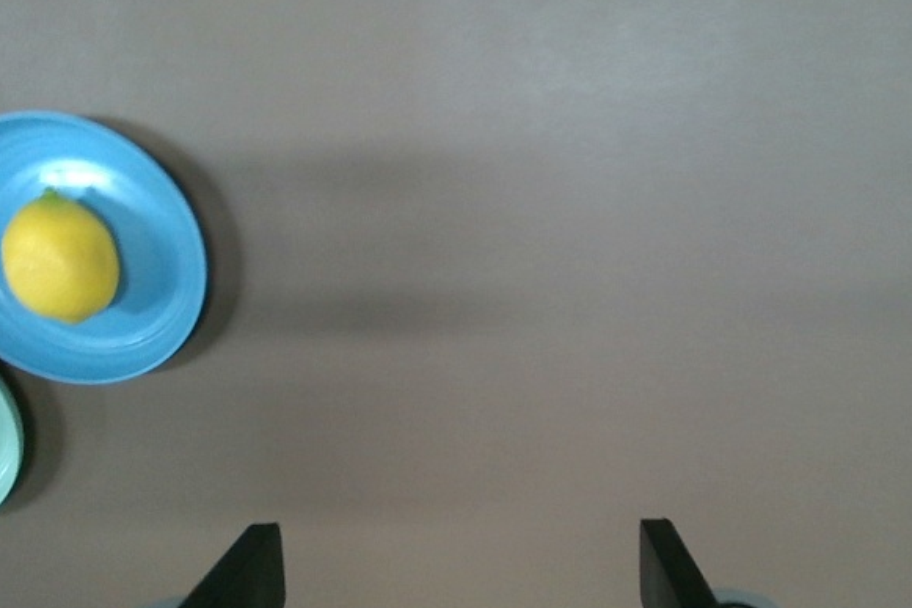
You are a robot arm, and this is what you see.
If we cropped this photo down to only its left half, would the lemon still be in it? Return JSON.

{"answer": "yes"}

Of the right or left border of the picture, which does the blue plate located at x=71, y=154 sit nearer to? Return JSON.

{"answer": "left"}

